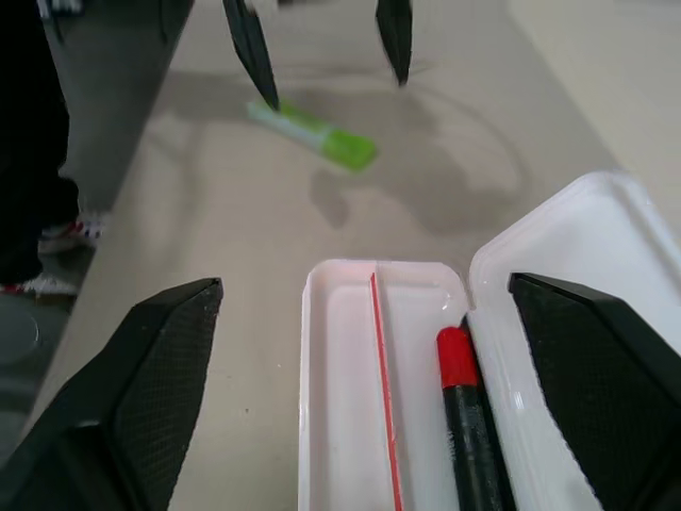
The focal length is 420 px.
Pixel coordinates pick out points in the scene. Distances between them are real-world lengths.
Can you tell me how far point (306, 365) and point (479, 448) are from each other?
8.6 centimetres

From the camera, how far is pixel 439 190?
0.300 meters

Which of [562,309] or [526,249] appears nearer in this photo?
[562,309]

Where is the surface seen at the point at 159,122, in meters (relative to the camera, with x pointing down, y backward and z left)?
(-0.105, -0.335, 0.141)

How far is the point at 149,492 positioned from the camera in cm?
6.3

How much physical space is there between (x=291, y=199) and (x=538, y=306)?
218mm

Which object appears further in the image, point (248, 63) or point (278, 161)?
point (278, 161)

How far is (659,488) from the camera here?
0.061 m

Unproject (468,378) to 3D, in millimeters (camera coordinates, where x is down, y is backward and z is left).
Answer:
(58, -195, -63)

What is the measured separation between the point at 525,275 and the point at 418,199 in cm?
19.8

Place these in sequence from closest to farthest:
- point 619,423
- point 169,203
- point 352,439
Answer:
point 619,423, point 352,439, point 169,203

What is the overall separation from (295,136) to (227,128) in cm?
5.5

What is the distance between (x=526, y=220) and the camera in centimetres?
19.9

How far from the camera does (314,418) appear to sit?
0.195m

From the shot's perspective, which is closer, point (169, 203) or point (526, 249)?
point (526, 249)

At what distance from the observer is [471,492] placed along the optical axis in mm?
170

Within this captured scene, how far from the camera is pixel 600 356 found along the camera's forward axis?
0.070 metres

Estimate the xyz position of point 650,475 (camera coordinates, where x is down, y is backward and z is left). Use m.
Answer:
(0.032, -0.060, -0.046)

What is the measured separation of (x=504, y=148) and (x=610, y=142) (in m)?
0.099

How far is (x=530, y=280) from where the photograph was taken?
0.315ft

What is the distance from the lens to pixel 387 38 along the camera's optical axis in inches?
8.38

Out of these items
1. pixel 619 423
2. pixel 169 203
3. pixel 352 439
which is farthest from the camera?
pixel 169 203

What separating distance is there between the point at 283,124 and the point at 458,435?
258mm
